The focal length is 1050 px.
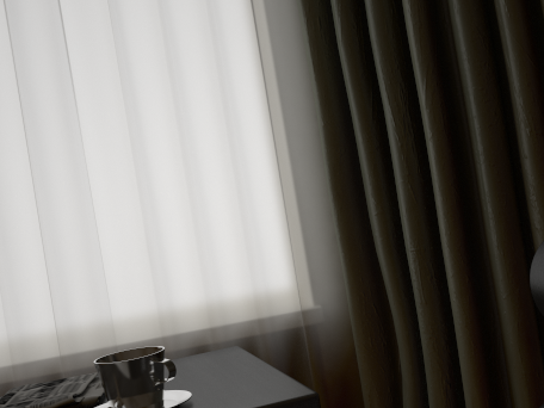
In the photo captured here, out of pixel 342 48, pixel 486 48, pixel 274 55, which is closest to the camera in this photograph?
pixel 486 48

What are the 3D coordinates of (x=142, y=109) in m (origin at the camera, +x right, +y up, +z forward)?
(-0.29, 0.22, 2.41)

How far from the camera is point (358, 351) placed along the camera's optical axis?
7.78 feet

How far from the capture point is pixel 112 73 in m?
2.41

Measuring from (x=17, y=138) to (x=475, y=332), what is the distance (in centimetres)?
110

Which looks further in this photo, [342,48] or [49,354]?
[49,354]

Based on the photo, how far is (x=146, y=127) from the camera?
94.8 inches

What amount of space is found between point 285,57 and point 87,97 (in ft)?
1.51

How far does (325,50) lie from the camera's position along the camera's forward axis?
2.32 metres

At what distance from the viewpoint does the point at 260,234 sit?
243 centimetres

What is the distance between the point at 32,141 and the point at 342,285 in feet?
2.53

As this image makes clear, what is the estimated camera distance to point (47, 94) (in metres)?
2.38

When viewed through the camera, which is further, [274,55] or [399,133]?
[274,55]

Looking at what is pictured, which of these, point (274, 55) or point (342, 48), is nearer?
point (342, 48)

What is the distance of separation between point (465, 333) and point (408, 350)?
0.20 meters

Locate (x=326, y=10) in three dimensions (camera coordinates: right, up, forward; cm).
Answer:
(12, 43, 233)

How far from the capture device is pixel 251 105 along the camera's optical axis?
2.45m

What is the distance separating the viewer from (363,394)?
2385mm

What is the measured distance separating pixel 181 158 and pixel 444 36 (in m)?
0.66

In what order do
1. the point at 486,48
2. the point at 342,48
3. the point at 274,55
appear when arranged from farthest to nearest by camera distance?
the point at 274,55
the point at 342,48
the point at 486,48

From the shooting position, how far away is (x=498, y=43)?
209 centimetres

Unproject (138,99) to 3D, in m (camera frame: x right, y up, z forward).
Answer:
(-0.30, 0.24, 2.40)

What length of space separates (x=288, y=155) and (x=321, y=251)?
236 mm
